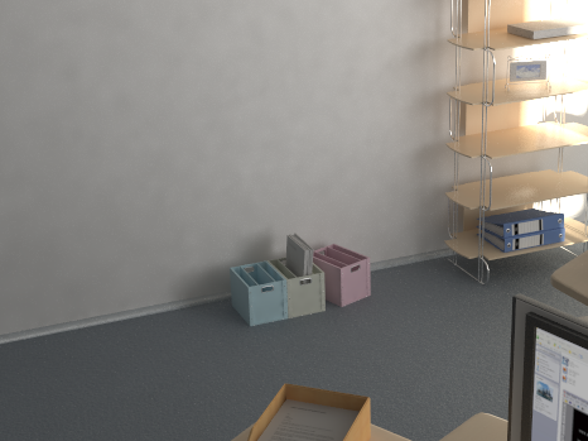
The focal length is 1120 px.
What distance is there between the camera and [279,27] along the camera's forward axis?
5.02 meters

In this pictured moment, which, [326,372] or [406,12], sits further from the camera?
[406,12]

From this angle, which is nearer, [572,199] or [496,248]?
[496,248]

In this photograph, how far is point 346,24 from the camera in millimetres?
5148

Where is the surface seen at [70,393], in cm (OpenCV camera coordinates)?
(-92, 71, 453)

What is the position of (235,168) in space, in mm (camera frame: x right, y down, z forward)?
(-272, -239, 5167)

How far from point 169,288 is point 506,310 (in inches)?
60.4

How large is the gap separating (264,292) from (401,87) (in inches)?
46.8

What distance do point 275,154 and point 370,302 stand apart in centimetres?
81

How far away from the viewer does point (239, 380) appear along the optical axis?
4.60m

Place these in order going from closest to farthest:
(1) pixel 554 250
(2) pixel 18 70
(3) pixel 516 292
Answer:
1. (2) pixel 18 70
2. (3) pixel 516 292
3. (1) pixel 554 250

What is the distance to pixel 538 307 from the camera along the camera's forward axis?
220cm

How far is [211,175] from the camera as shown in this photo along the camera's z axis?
5.13m

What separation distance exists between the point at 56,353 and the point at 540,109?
2665 millimetres

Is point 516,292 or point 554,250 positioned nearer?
point 516,292

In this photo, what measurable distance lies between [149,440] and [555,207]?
2.72 metres

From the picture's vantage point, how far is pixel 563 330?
2.14 meters

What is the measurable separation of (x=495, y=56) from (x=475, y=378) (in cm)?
171

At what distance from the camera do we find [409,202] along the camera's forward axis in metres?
5.59

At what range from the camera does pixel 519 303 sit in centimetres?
224

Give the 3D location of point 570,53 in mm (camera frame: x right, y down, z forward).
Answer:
(1348, -817, 5668)

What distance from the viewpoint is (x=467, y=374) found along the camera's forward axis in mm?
4618

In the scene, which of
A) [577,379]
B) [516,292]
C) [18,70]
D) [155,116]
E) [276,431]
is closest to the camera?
[577,379]
